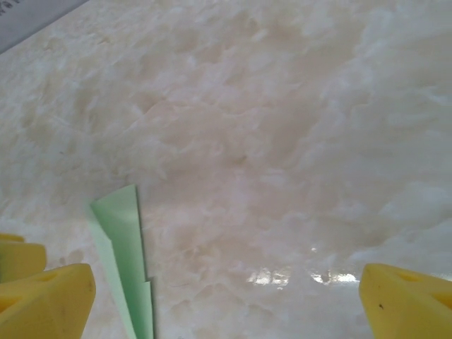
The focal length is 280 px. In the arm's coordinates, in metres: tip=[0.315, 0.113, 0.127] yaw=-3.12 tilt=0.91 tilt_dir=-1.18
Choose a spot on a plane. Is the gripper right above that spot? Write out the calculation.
Plane: at (123, 240)
Spot straight below the gripper: (299, 279)
Gap right in the picture ≈ -0.166 m
Gap up in the picture ≈ 0.038 m
Picture right, in the arm's axes = (cos(yaw), sin(yaw)) = (cos(-3.12), sin(-3.12)) = (-1.000, -0.022)
Picture up, in the arm's axes = (-sin(yaw), cos(yaw)) = (0.022, -1.000)
Move = gap right × picture right + gap up × picture up = -0.166 × (-1.000, -0.022) + 0.038 × (0.022, -1.000) = (0.167, -0.034) m
Goal = tip + move = (0.315, 0.113) + (0.167, -0.034) = (0.482, 0.079) m
Length of the move = √(0.167² + (-0.034)²) = 0.170 m
Lined up (within 0.02 m)? 0.170 ≥ 0.02, so no
